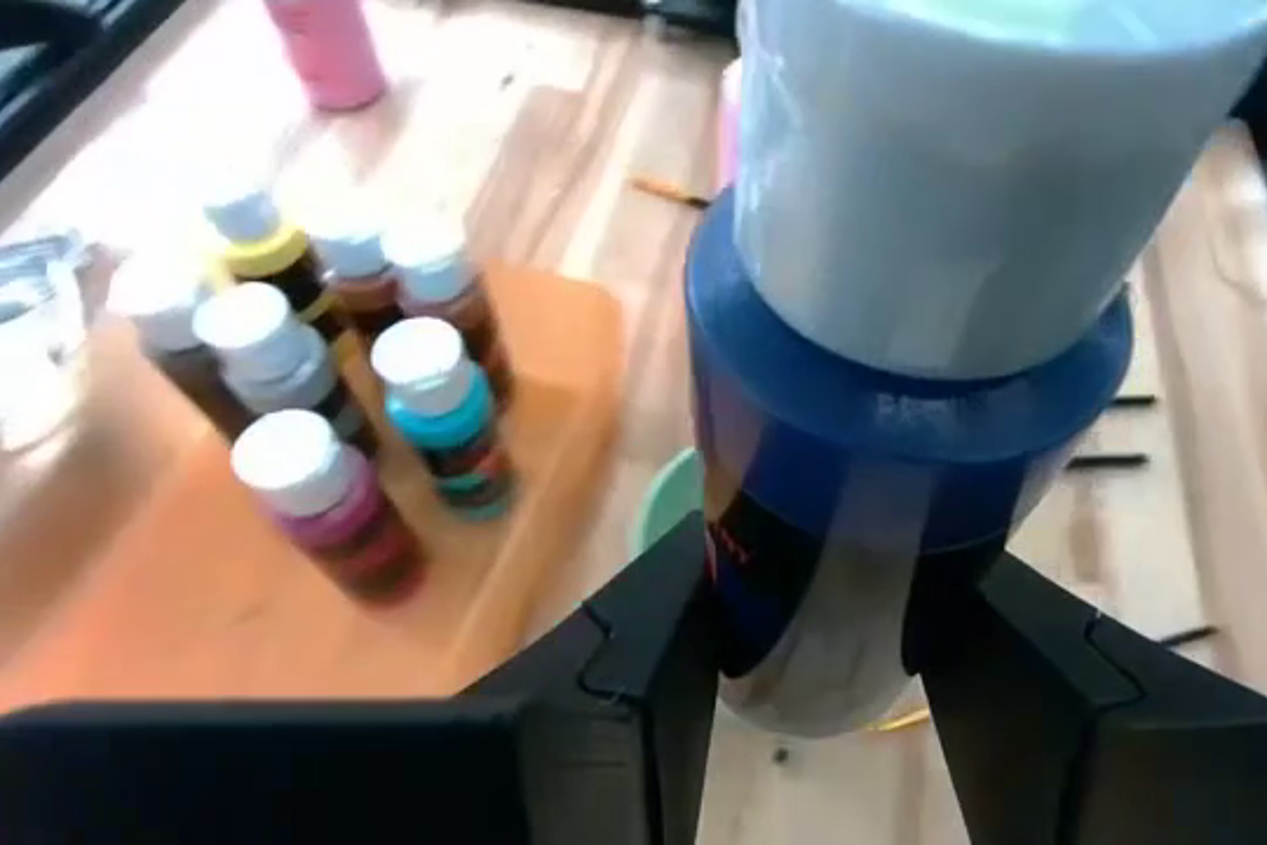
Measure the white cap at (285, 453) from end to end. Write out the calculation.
True size ~ 3.3 cm
Endpoints: (255, 423), (335, 503)
Size in pixels = sqrt((335 - 255)**2 + (503 - 423)**2) = 113 px
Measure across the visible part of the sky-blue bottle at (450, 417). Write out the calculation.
True size ~ 3.3 cm
Endpoints: (402, 432), (494, 405)
Size in pixels = sqrt((494 - 402)**2 + (432 - 405)**2) = 96 px
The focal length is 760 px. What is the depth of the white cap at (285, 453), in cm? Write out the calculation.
Distance = focal length * true size / size in pixels = 760 * 3.3 / 113 = 22.2 cm
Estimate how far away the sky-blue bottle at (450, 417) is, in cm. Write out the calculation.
Distance = focal length * true size / size in pixels = 760 * 3.3 / 96 = 26.1 cm
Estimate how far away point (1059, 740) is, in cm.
6.4
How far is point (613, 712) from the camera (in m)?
0.06
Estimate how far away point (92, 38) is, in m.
0.44
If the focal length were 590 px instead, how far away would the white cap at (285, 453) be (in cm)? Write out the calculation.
Distance = focal length * true size / size in pixels = 590 * 3.3 / 113 = 17.2 cm
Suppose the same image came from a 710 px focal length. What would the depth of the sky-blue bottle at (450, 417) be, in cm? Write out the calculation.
Distance = focal length * true size / size in pixels = 710 * 3.3 / 96 = 24.4 cm
